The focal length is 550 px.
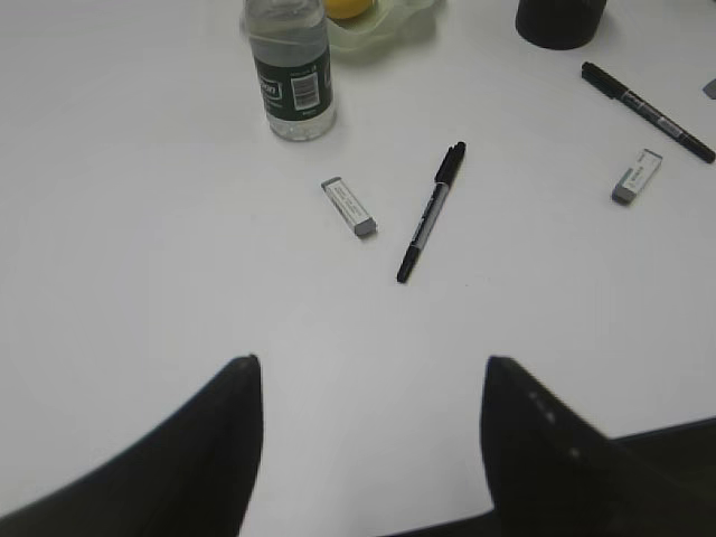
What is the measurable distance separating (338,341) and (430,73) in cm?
28.0

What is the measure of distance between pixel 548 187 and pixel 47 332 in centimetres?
37.8

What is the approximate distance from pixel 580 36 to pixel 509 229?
0.759 feet

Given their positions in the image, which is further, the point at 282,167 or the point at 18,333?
the point at 282,167

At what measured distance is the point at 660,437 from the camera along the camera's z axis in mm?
326

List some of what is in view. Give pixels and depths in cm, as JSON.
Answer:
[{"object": "pen", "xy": [433, 210], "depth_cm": 41.3}, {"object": "eraser", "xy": [348, 206], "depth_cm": 41.5}]

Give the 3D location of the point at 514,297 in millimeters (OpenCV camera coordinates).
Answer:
(107, 33, 379)

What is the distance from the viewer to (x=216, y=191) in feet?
1.44

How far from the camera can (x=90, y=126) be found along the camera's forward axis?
0.49 meters

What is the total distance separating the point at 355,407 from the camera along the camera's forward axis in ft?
1.11

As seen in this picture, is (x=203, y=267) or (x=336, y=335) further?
(x=203, y=267)

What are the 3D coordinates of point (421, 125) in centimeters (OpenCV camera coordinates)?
(5.4, -10.6, 47.4)

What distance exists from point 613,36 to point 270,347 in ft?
1.44

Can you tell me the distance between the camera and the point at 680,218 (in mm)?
412

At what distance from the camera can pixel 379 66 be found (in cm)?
51.9

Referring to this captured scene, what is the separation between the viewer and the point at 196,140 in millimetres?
473

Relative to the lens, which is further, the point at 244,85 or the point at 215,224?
the point at 244,85

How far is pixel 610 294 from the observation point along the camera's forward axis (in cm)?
37.8
